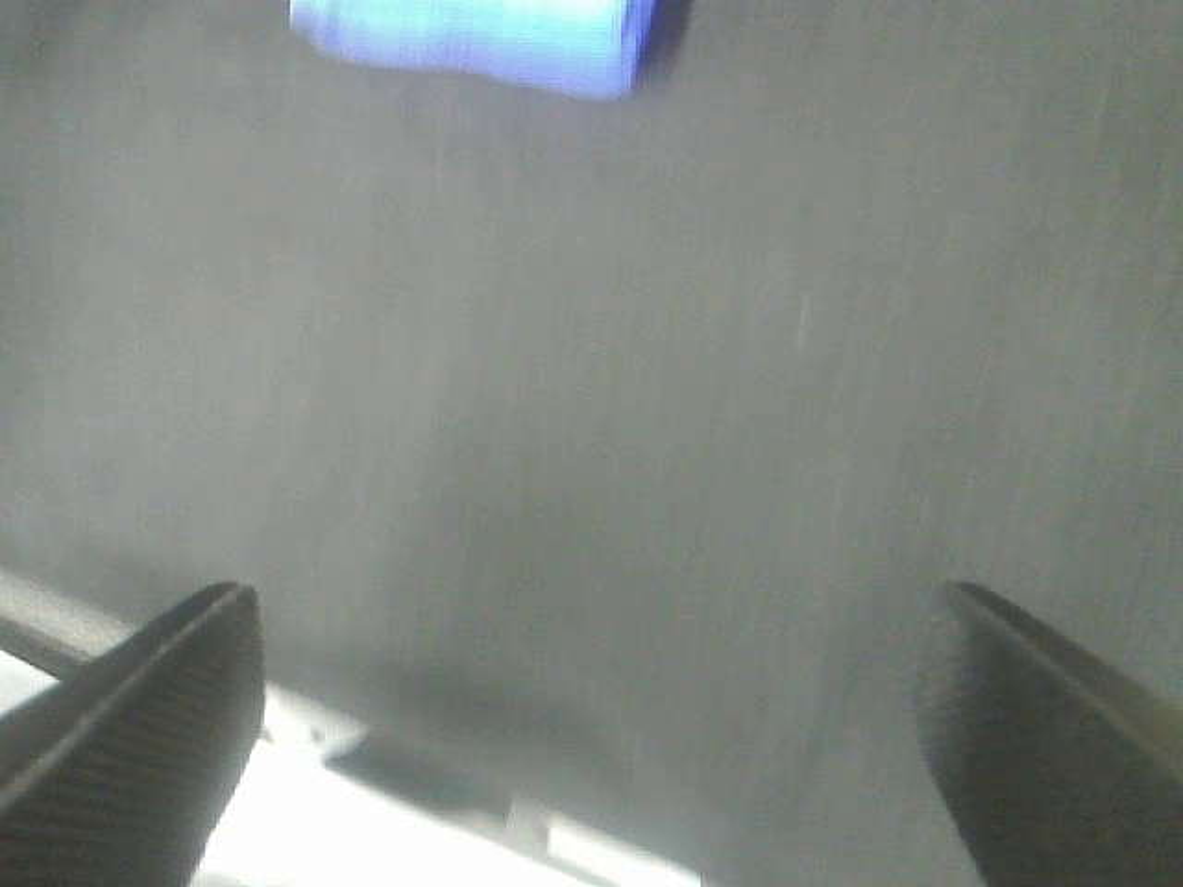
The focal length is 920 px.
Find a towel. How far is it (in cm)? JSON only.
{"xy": [472, 37], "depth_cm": 44.0}
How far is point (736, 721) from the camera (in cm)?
38.8
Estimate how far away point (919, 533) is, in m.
0.381
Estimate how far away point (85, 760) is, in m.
0.080
